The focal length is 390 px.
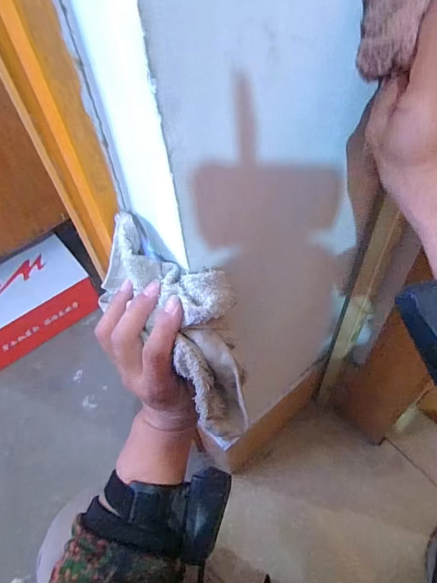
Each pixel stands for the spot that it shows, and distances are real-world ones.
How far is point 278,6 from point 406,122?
101 millimetres

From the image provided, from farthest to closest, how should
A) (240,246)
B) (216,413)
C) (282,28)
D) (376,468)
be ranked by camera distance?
(376,468) → (240,246) → (216,413) → (282,28)

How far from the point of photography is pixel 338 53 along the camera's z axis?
0.244 metres

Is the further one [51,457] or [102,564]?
[51,457]

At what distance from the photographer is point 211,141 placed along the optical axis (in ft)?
0.727

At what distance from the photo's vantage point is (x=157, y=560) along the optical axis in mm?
310

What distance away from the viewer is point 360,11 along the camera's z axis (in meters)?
0.232

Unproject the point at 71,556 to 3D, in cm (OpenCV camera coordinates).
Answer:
(-11.3, 20.5, 31.2)

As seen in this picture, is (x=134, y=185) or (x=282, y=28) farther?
(x=134, y=185)

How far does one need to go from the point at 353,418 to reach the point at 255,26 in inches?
31.80

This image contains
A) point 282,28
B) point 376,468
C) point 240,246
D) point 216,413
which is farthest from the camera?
point 376,468

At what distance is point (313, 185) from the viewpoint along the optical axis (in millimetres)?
327

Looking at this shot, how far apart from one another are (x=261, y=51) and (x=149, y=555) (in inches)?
14.15

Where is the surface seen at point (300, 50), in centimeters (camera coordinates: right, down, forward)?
(4.9, -14.2, 22.2)

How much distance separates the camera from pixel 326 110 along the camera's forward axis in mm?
273

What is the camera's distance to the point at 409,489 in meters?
0.766

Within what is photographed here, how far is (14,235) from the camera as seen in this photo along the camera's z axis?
0.967 metres

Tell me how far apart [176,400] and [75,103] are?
0.742 ft

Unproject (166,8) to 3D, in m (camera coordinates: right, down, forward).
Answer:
(-0.021, -0.120, 0.163)

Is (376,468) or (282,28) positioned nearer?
(282,28)

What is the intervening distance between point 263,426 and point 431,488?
1.167ft

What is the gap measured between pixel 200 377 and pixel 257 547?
0.630 metres

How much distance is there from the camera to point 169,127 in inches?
7.83
